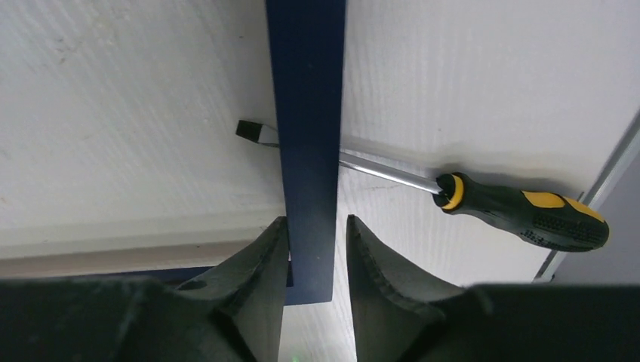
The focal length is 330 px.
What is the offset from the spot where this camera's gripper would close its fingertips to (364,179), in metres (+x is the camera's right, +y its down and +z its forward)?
(0.022, -0.020, 0.004)

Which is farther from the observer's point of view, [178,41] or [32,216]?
[32,216]

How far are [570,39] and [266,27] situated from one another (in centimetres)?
10.6

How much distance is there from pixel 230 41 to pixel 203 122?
33 mm

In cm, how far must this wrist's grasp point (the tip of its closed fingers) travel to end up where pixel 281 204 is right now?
2.1

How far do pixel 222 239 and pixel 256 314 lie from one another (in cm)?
11.8

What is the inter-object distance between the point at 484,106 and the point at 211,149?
0.366ft

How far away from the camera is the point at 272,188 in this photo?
0.494ft

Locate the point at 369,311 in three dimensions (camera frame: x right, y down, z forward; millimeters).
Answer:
(11, 28, 71)

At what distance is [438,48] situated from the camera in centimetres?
11.2

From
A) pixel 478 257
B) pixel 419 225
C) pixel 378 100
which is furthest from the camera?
pixel 478 257

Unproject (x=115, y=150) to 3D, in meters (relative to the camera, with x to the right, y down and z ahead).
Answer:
(-0.081, -0.013, 0.127)

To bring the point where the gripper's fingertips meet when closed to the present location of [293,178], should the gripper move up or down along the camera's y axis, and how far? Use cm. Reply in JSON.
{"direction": "up", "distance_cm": 2.0}

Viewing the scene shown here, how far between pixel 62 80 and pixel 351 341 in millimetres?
280

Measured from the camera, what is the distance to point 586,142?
0.150 metres

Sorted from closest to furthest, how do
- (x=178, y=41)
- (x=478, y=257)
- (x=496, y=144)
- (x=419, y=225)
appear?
(x=178, y=41), (x=496, y=144), (x=419, y=225), (x=478, y=257)

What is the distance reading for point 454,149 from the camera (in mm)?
145

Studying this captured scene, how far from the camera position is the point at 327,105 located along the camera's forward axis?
11.1 cm

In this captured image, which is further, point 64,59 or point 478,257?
point 478,257

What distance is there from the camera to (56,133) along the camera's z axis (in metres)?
0.120

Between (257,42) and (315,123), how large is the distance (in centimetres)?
3.2

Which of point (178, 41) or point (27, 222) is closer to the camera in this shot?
point (178, 41)

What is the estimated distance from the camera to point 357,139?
13.5 centimetres

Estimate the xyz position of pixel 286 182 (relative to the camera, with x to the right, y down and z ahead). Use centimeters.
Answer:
(-1.4, -0.1, 13.1)

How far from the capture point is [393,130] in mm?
134

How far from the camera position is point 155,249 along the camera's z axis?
0.572 ft

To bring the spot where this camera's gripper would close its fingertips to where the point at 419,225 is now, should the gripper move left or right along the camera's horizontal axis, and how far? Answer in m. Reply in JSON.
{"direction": "right", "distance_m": 0.056}
